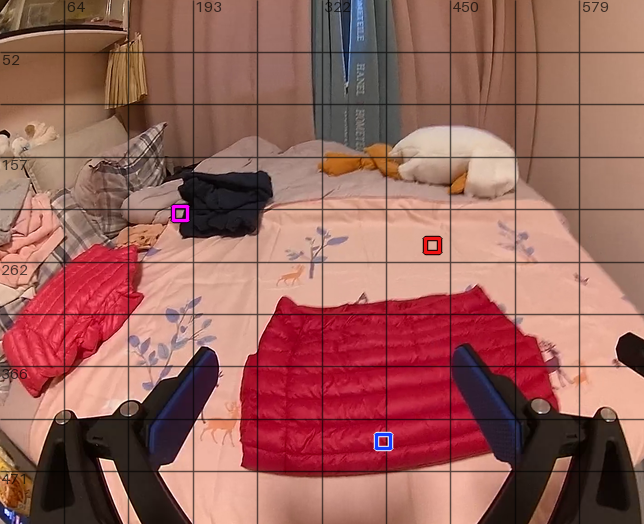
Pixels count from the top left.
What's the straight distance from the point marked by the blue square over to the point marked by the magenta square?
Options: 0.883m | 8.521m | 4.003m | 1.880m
0.883m
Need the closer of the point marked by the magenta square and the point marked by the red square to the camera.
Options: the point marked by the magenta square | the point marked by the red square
the point marked by the red square
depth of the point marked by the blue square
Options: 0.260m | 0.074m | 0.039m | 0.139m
0.260m
